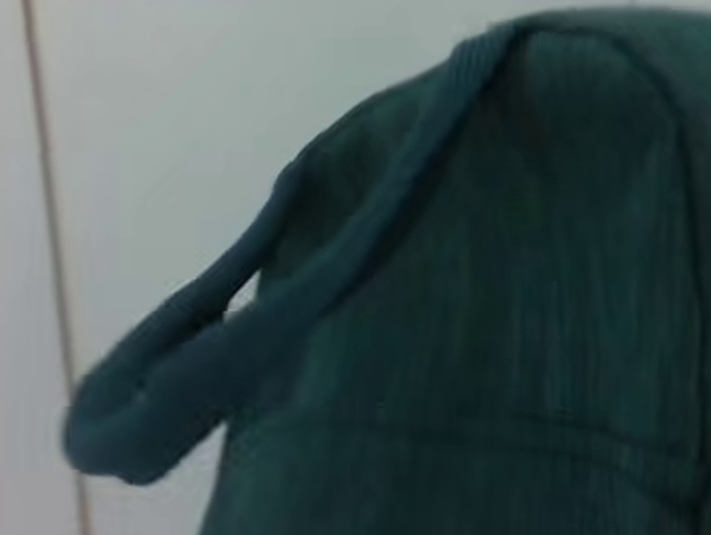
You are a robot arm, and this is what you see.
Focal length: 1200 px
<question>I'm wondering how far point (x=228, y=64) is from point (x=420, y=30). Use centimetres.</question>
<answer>12cm</answer>
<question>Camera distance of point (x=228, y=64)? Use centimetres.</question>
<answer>51cm</answer>
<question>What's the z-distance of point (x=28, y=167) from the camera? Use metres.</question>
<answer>0.45m</answer>
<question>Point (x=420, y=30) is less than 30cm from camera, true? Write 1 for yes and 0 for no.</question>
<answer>0</answer>
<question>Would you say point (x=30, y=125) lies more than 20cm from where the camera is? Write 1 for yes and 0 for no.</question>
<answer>1</answer>
